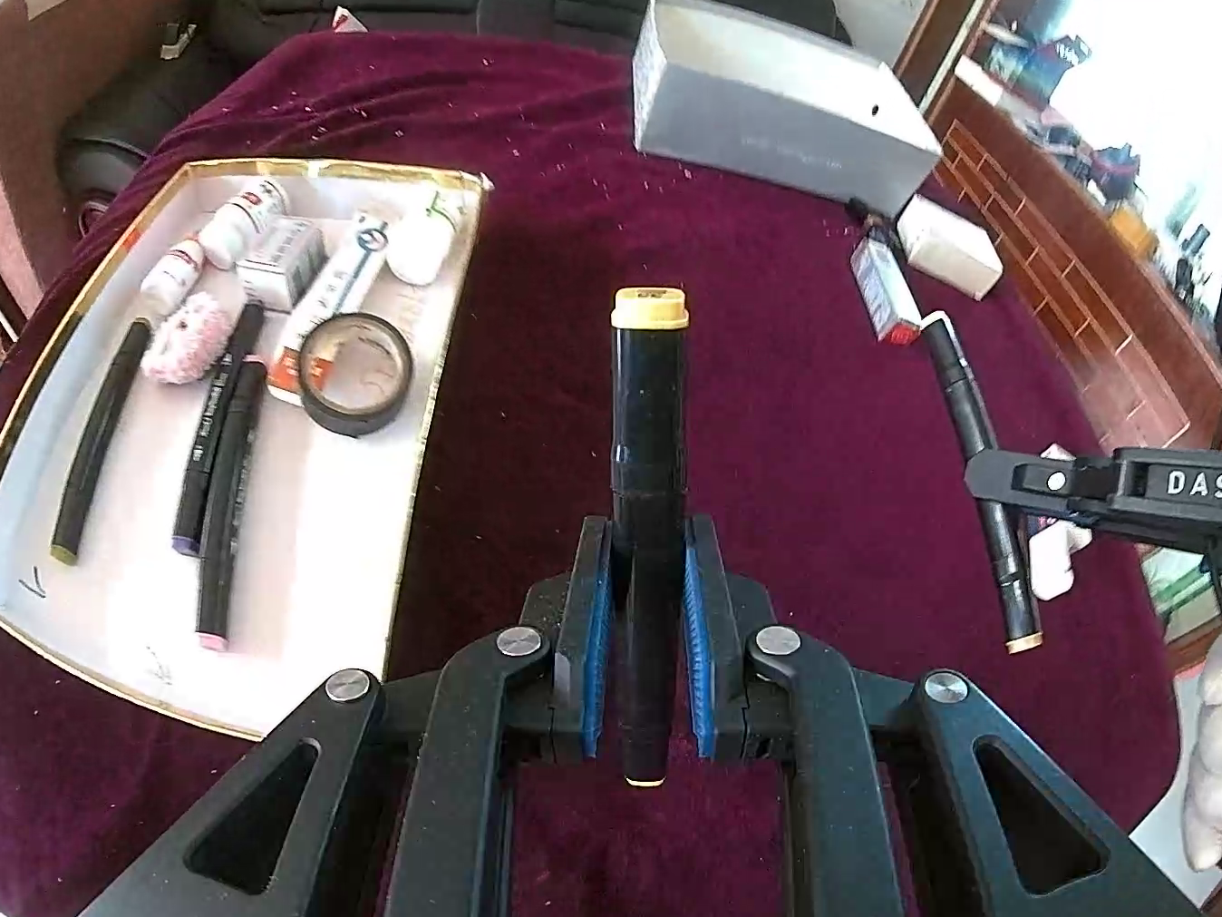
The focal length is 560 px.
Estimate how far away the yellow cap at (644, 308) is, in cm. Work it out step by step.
Actual span ≈ 1.2 cm
Endpoints: (614, 308), (685, 308)
Span in pixels = 685 - 614 = 71 px
Depth = focal length * actual span / span in pixels = 560 * 1.2 / 71 = 9.5 cm
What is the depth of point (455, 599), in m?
0.211
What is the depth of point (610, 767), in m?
0.185
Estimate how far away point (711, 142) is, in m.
0.454
